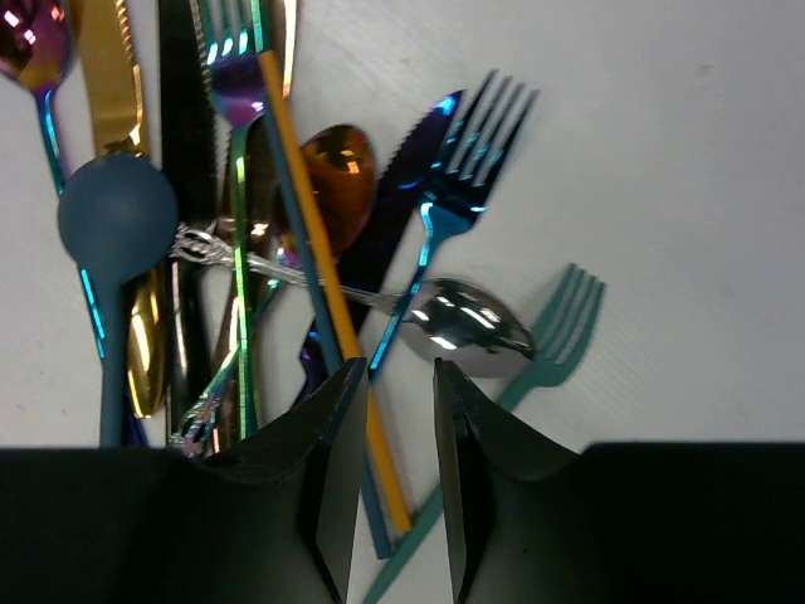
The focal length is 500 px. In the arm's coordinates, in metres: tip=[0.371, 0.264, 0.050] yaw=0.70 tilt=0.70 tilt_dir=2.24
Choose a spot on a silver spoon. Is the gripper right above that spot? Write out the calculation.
Silver spoon: at (466, 327)
Going straight down, the gripper lands at: (396, 336)
Error right in the image ~ 0.025 m
Error up in the image ~ 0.005 m
Image right, in the arm's axes = (cos(yaw), sin(yaw)) = (cos(0.70), sin(0.70)) = (0.765, 0.644)
Image up, in the arm's axes = (-sin(yaw), cos(yaw)) = (-0.644, 0.765)
Move = error right * image right + error up * image up = 0.025 * (0.765, 0.644) + 0.005 * (-0.644, 0.765) = (0.016, 0.020) m
Goal = tip + move = (0.371, 0.264) + (0.016, 0.020) = (0.387, 0.284) m
Length of the move = sqrt(0.016**2 + 0.020**2) = 0.026 m
Lined up (within 0.02 m)? 0.026 >= 0.02, so no
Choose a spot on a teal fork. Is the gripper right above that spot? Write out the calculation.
Teal fork: at (566, 321)
Going straight down, the gripper lands at: (396, 336)
Error right in the image ~ 0.066 m
Error up in the image ~ 0.005 m
Image right, in the arm's axes = (cos(yaw), sin(yaw)) = (cos(0.70), sin(0.70)) = (0.765, 0.644)
Image up, in the arm's axes = (-sin(yaw), cos(yaw)) = (-0.644, 0.765)
Move = error right * image right + error up * image up = 0.066 * (0.765, 0.644) + 0.005 * (-0.644, 0.765) = (0.047, 0.046) m
Goal = tip + move = (0.371, 0.264) + (0.047, 0.046) = (0.418, 0.310) m
Length of the move = sqrt(0.047**2 + 0.046**2) = 0.066 m
Lined up (within 0.02 m)? 0.066 >= 0.02, so no
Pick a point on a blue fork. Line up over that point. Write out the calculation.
Blue fork: at (466, 151)
Going straight down, the gripper lands at: (396, 336)
Error right in the image ~ 0.025 m
Error up in the image ~ 0.069 m
Image right, in the arm's axes = (cos(yaw), sin(yaw)) = (cos(0.70), sin(0.70)) = (0.765, 0.644)
Image up, in the arm's axes = (-sin(yaw), cos(yaw)) = (-0.644, 0.765)
Move = error right * image right + error up * image up = 0.025 * (0.765, 0.644) + 0.069 * (-0.644, 0.765) = (-0.025, 0.069) m
Goal = tip + move = (0.371, 0.264) + (-0.025, 0.069) = (0.346, 0.333) m
Length of the move = sqrt((-0.025)**2 + 0.069**2) = 0.073 m
Already lined up (within 0.02 m)? 0.073 >= 0.02, so no
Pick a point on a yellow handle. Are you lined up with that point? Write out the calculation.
Yellow handle: at (315, 252)
Going straight down, the gripper lands at: (396, 336)
Error right in the image ~ -0.029 m
Error up in the image ~ 0.034 m
Image right, in the arm's axes = (cos(yaw), sin(yaw)) = (cos(0.70), sin(0.70)) = (0.765, 0.644)
Image up, in the arm's axes = (-sin(yaw), cos(yaw)) = (-0.644, 0.765)
Move = error right * image right + error up * image up = -0.029 * (0.765, 0.644) + 0.034 * (-0.644, 0.765) = (-0.044, 0.007) m
Goal = tip + move = (0.371, 0.264) + (-0.044, 0.007) = (0.327, 0.271) m
Length of the move = sqrt((-0.044)**2 + 0.007**2) = 0.045 m
Lined up (within 0.02 m)? 0.045 >= 0.02, so no
